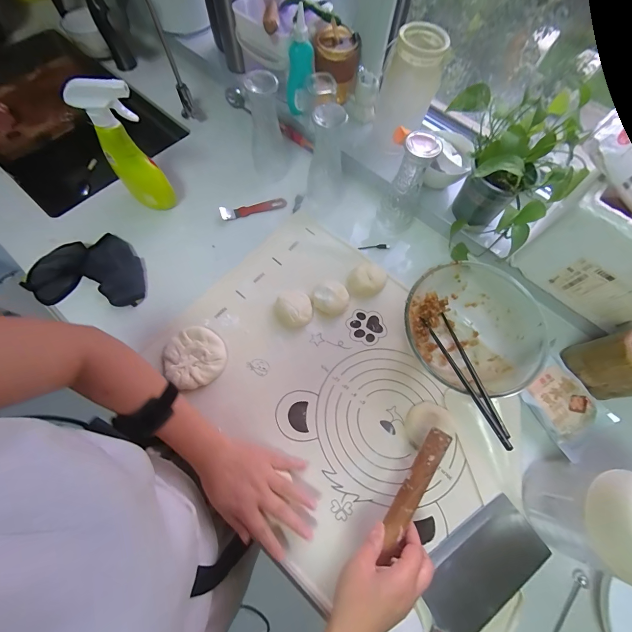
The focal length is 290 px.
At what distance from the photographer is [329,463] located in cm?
42.8

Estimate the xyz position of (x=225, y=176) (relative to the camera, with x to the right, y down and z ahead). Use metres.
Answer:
(-0.198, -0.304, 0.628)

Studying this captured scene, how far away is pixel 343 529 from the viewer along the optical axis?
397 mm

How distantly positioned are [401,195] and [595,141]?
0.254 m

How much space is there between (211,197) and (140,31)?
53.8cm

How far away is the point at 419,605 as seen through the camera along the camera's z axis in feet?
1.210

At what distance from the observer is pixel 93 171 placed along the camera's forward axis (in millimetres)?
870

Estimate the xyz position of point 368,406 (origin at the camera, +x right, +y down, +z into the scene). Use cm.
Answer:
(8.4, 14.5, 46.1)

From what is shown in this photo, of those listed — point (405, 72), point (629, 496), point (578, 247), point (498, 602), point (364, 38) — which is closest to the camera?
point (629, 496)

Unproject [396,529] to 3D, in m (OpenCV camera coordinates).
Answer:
(0.094, 0.248, 0.334)

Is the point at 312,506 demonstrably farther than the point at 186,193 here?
No

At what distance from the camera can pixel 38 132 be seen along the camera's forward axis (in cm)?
71.6

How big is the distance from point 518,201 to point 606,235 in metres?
0.121

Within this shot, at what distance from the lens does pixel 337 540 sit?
39.1 cm

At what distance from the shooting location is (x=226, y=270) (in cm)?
54.4

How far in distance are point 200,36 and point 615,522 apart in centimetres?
116.5

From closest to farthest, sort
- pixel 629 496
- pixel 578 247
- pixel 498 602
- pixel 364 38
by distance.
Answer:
pixel 629 496 < pixel 498 602 < pixel 578 247 < pixel 364 38

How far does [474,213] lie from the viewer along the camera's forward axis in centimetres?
52.6

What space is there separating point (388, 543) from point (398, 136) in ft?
1.903

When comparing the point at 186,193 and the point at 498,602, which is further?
the point at 186,193

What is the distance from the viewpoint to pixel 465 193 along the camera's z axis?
52.3 centimetres

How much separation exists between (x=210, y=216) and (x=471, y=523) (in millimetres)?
680

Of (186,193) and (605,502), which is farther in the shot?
(186,193)
